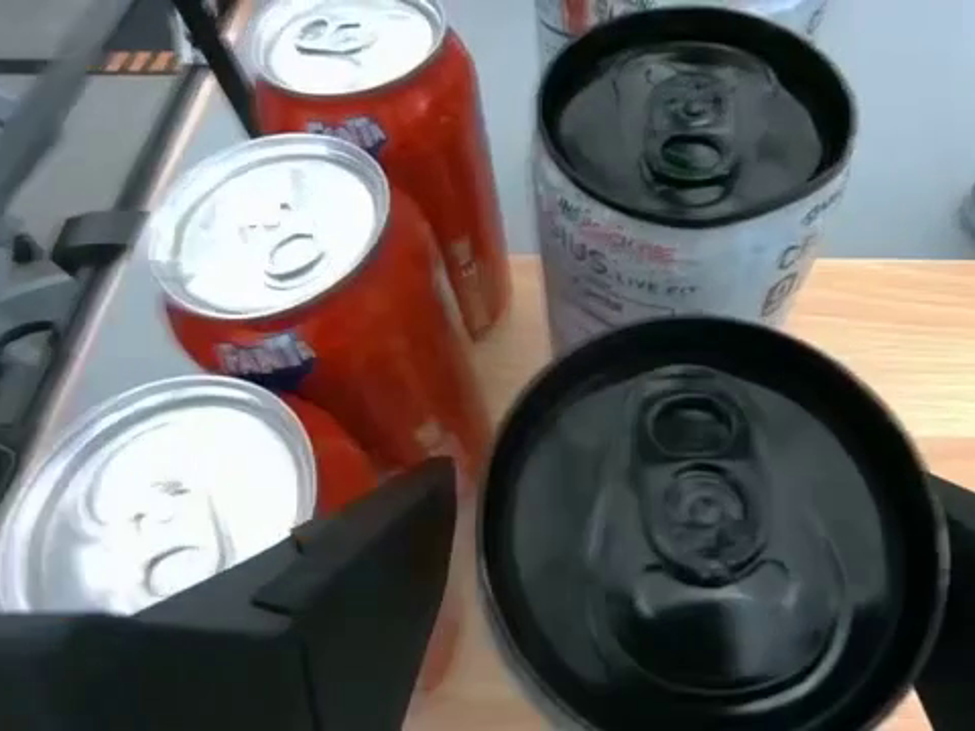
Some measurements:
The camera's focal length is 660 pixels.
If I nudge the silver-grey can near <169, 490> away from the dark-topped can near <691, 149>, which way does it travel in the photo, left or right?
Answer:
left
Listing them left to right as the camera sees them, which should I name first, the silver-grey can near <169, 490> or the dark-topped can near <691, 149>?
Answer:
the silver-grey can
